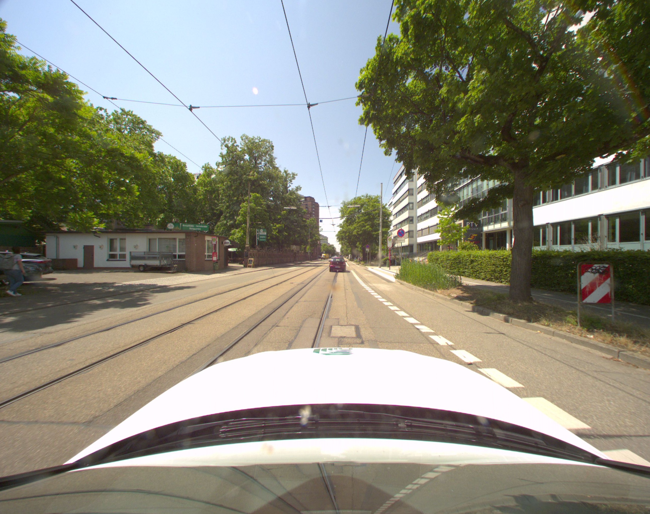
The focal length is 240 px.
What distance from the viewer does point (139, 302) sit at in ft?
26.2

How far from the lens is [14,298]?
8.17 metres

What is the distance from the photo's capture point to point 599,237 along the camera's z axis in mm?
13512

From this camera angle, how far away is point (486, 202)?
33.1 ft

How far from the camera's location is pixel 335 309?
23.1ft

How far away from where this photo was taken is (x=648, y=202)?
1310 centimetres

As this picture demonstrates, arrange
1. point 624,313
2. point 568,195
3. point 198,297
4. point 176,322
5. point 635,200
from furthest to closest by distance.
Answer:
point 568,195 > point 635,200 > point 198,297 > point 624,313 > point 176,322

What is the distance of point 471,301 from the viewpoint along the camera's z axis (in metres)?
7.78

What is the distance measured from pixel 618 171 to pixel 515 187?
14.5 metres

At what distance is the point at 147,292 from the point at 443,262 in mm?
19902

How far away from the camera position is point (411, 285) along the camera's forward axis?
12.8 meters

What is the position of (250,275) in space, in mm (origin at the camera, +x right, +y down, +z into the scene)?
(-6465, 1581, 19767)

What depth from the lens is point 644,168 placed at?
16447 mm

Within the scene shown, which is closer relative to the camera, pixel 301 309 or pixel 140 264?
pixel 301 309

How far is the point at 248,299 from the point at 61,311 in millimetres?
4891

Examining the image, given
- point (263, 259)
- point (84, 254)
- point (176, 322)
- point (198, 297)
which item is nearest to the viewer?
point (176, 322)

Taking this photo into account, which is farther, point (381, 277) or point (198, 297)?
point (381, 277)

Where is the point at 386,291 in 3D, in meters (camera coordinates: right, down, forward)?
(2.54, 1.58, 10.91)

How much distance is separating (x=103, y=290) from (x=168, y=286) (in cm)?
257

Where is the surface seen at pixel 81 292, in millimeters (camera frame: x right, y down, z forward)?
(-9976, 1452, 9771)

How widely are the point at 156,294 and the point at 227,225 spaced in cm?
3418

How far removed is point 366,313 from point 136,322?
5.42 meters
